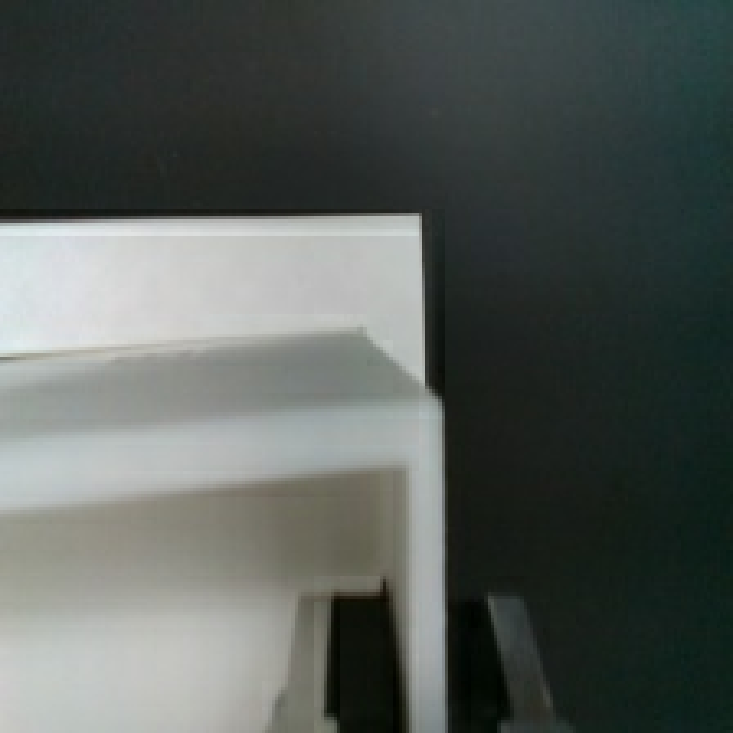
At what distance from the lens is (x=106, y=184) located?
17.0 centimetres

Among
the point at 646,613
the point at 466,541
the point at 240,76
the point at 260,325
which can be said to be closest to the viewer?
the point at 260,325

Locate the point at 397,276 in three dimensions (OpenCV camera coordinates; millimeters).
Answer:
(8, -15, 166)

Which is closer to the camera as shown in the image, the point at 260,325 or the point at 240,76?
the point at 260,325

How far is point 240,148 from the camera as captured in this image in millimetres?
180

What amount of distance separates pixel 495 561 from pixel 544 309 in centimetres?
6.2

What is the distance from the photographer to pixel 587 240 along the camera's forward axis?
217 millimetres

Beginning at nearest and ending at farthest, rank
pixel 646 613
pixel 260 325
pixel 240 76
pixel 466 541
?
pixel 260 325, pixel 240 76, pixel 466 541, pixel 646 613

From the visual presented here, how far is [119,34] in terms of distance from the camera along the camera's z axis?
0.17m

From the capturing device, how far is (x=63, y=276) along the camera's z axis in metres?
0.14

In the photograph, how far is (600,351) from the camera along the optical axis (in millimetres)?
221

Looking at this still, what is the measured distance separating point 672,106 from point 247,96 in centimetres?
18.0

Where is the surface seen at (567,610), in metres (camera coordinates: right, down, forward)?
(0.083, 0.060, 0.221)

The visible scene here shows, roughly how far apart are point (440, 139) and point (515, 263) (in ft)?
0.14

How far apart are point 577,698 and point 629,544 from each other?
0.04 meters

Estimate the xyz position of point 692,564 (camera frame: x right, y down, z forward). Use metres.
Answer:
(0.146, 0.052, 0.237)

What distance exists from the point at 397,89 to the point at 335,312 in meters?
0.06

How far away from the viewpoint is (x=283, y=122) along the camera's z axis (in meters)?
0.18

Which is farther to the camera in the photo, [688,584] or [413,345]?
[688,584]

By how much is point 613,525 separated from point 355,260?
14.0 centimetres

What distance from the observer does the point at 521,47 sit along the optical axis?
206 millimetres

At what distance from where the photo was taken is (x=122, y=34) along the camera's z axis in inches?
6.68
